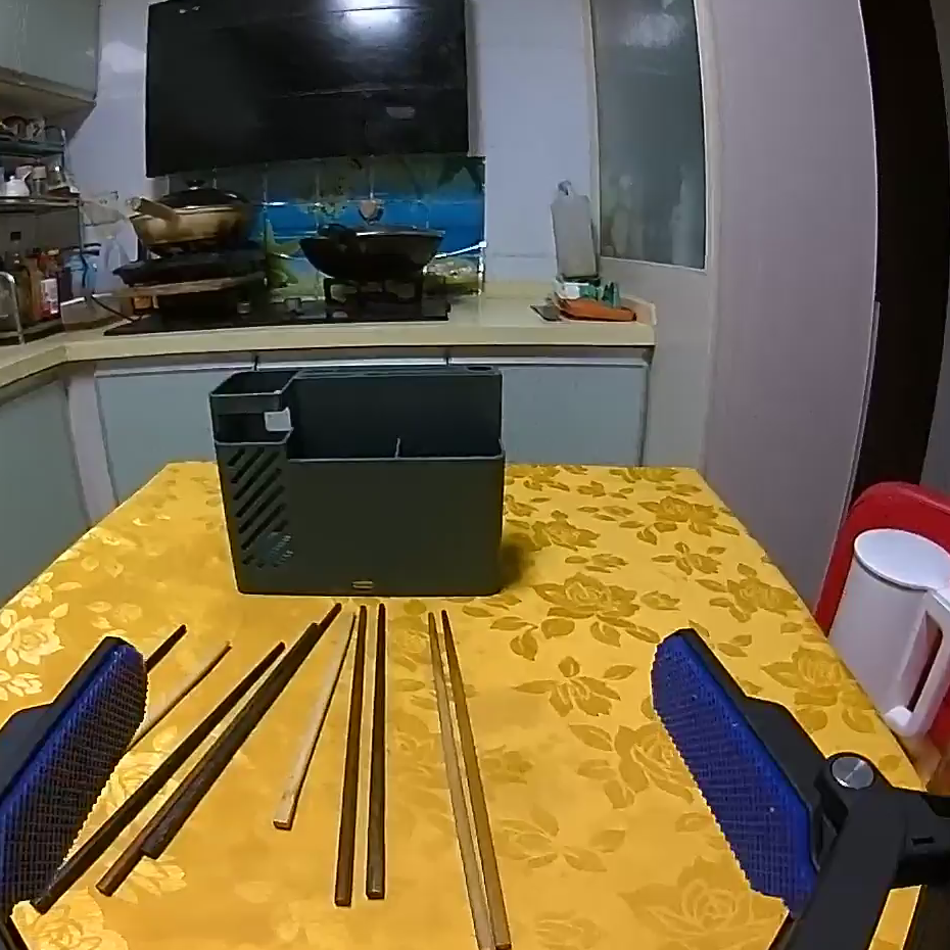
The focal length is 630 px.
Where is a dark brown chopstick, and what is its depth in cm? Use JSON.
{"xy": [355, 694], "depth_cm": 36.8}
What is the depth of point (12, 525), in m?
1.024
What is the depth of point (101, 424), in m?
1.233
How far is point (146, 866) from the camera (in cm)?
23.9
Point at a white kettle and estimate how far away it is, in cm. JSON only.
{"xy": [901, 579], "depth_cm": 47.0}
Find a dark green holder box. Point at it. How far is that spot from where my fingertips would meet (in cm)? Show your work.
Where the fingertips would meet: at (404, 641), depth ≈ 12.9 cm
Dark green holder box: at (362, 482), depth ≈ 44.3 cm
Ahead = object depth − fingertip depth = 44.3 − 12.9 = 31.4 cm
Right of the fingertips ≈ -2.7 cm
Down from the fingertips ≈ -2.6 cm
Distance = √(ahead² + right² + down²) = √(31.4² + (-2.7)² + (-2.6)²) = 31.6 cm
